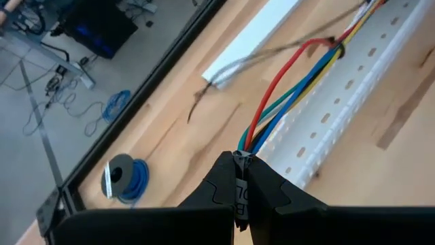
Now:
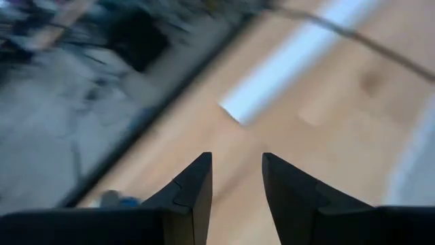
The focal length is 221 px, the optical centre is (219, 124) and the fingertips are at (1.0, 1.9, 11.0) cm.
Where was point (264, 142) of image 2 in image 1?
[240, 100]
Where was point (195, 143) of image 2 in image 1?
[184, 108]
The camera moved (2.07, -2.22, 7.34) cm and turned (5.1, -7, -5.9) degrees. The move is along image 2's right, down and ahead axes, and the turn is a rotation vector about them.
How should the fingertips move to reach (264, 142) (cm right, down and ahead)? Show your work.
Match in image 1: (240, 100)
Lens distortion: small
Corrected for the turn = (240, 100) rotated by (-5.1, 7, 5.9) degrees = (269, 123)
Shift in y = 123 - 142 = -19 px
Pixels from centre = 123 - 124 = -1 px
Depth = (focal length * move down - pixels from centre * move ahead) / shift = (221 * (-2.22) - (-1) * 7.34) / (-19) = (-490.62 - (-7.34)) / (-19) = -483.28 / (-19) = 25.4 cm
Right of the camera = (x - centre x) * depth / focal length = (264 - 219) * 25.4 / 221 = 5.2 cm
Down from the camera = (y - centre y) * depth / focal length = (142 - 124) * 25.4 / 221 = 2.1 cm
Offset = (right, down, depth) - fingertips = (5.2, 2.1, 25.4) - (1.0, 1.9, 11.0) = (4.2, 0.2, 14.4) cm
Would the fingertips close on that exact spot? no
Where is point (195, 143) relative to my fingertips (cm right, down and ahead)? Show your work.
Match in image 1: (184, 108)
Lens distortion: small
Corrected for the turn = (184, 108) rotated by (-5.1, 7, 5.9) degrees = (212, 126)
Shift in x = 212 - 195 = 17 px
Pixels from centre = 212 - 219 = -7 px
Depth = (focal length * move right - pixels from centre * move ahead) / shift = (221 * 2.07 - (-7) * 7.34) / 17 = (457.47 - (-51.38)) / 17 = 508.85 / 17 = 29.9 cm
Right of the camera = (x - centre x) * depth / focal length = (195 - 219) * 29.9 / 221 = -3.2 cm
Down from the camera = (y - centre y) * depth / focal length = (143 - 124) * 29.9 / 221 = 2.6 cm
Offset = (right, down, depth) - fingertips = (-3.2, 2.6, 29.9) - (1.0, 1.9, 11.0) = (-4.2, 0.7, 18.9) cm
Would the fingertips close on that exact spot? no
